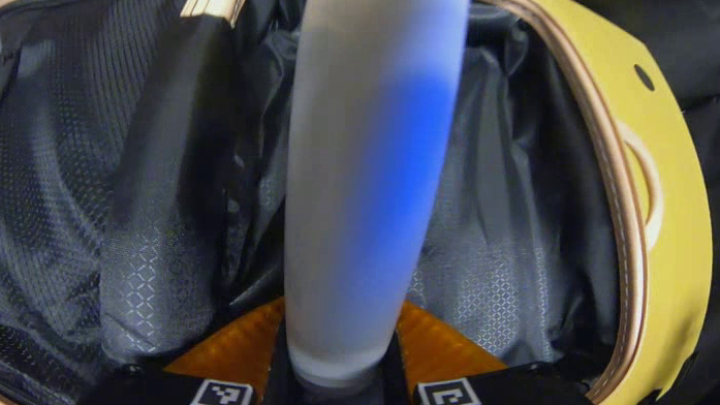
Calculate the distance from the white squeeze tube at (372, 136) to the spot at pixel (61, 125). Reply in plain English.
Measured point to point, the white squeeze tube at (372, 136) and the spot at pixel (61, 125) are 149 mm apart.

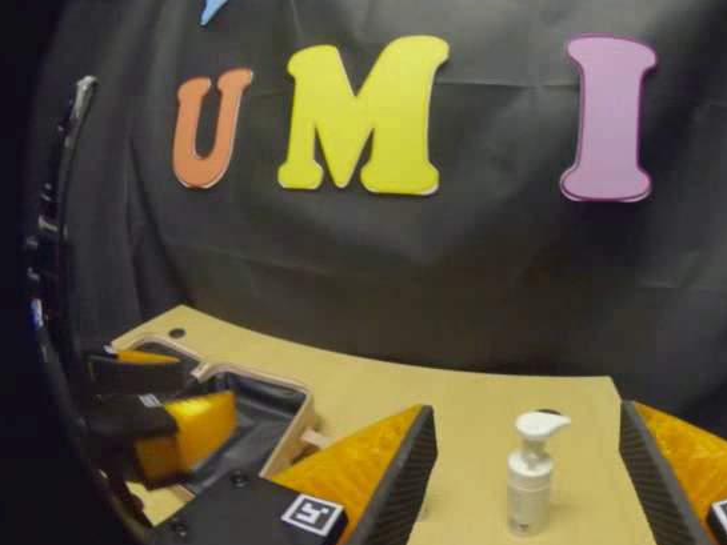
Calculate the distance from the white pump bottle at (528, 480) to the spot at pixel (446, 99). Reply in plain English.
Measured point to point, the white pump bottle at (528, 480) and the spot at pixel (446, 99) are 637 mm apart.

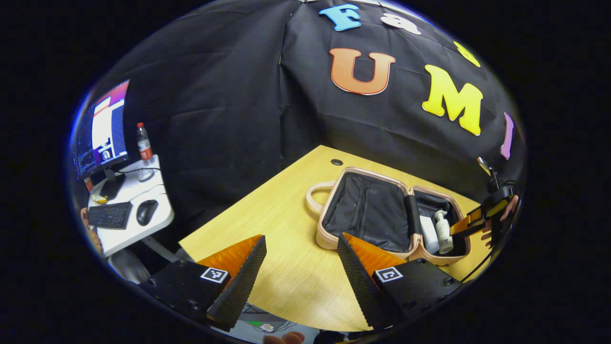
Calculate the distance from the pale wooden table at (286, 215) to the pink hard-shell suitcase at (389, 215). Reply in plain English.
Measured point to point, the pale wooden table at (286, 215) and the pink hard-shell suitcase at (389, 215) are 248 mm apart.

